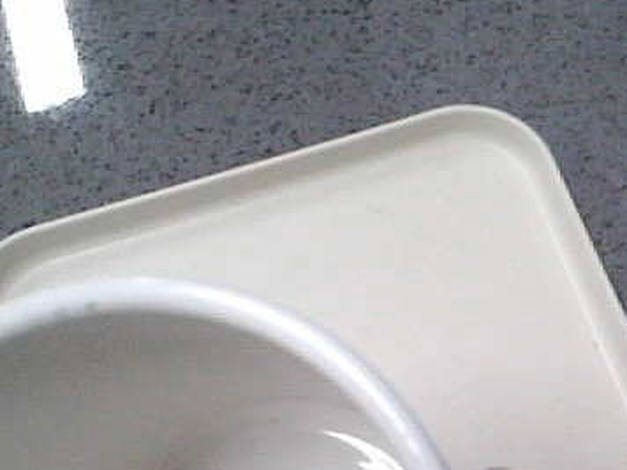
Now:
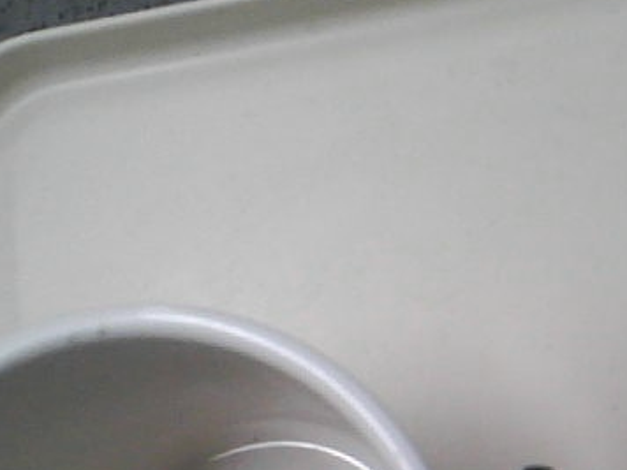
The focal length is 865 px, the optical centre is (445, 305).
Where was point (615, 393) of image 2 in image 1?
[477, 427]
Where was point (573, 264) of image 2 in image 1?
[438, 343]
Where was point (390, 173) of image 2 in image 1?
[302, 296]
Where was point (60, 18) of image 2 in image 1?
[45, 214]
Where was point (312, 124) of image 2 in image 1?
[243, 268]
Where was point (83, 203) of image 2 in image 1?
hidden
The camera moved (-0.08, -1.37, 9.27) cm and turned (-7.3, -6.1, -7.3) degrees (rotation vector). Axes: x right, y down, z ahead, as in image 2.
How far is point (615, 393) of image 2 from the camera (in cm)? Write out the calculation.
Same point in image 1: (477, 427)
Lens distortion: small
Corrected for the turn = (477, 427) rotated by (7.3, 6.1, 7.3) degrees = (560, 326)
Disparity in y = 326 - 393 = -67 px
Pixels from centre = 326 - 305 = 21 px
Depth = (focal length * move down - pixels from centre * move ahead) / disparity = (865 * (-1.37) - 21 * 9.27) / (-67) = (-1185.05 - 194.67) / (-67) = -1379.72 / (-67) = 20.6 cm
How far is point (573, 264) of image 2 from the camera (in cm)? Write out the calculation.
Same point in image 1: (438, 343)
Lens distortion: small
Corrected for the turn = (438, 343) rotated by (7.3, 6.1, 7.3) degrees = (533, 237)
Disparity in x = 533 - 573 = -40 px
Pixels from centre = 533 - 445 = 88 px
Depth = (focal length * move right - pixels from centre * move ahead) / disparity = (865 * (-0.08) - 88 * 9.27) / (-40) = (-69.2 - 815.76) / (-40) = -884.96 / (-40) = 22.1 cm
